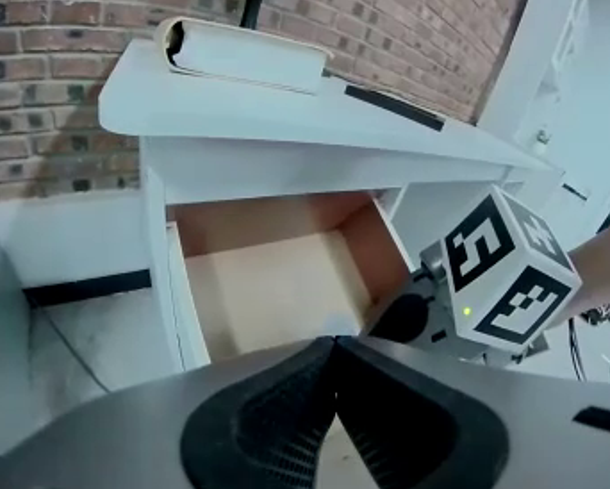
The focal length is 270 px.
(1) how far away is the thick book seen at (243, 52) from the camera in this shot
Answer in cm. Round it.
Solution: approximately 19cm
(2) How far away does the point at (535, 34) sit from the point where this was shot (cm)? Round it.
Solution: approximately 91cm
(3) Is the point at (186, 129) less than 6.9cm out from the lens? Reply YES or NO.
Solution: NO
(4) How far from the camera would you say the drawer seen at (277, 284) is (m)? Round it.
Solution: approximately 0.37m
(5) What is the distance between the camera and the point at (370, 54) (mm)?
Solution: approximately 774mm
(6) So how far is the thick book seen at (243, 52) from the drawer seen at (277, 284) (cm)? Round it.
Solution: approximately 28cm
